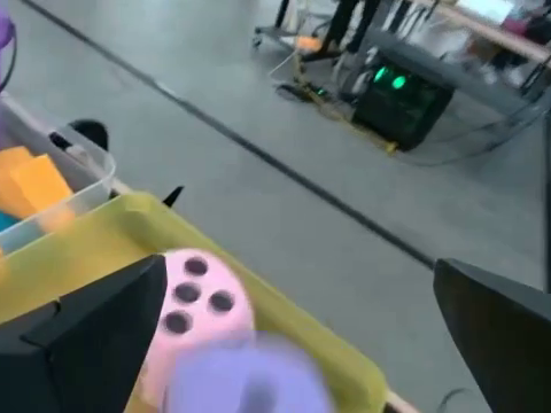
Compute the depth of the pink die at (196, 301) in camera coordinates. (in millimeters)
Around 243 millimeters.

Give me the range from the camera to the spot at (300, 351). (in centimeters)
Close to 29.6 centimeters.

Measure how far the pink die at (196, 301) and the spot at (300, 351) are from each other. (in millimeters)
Looks like 103 millimeters.

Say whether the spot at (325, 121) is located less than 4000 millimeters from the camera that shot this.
Yep

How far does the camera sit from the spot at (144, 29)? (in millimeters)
Estimated at 2831 millimeters.

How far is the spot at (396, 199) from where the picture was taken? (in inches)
Roughly 85.4 inches.

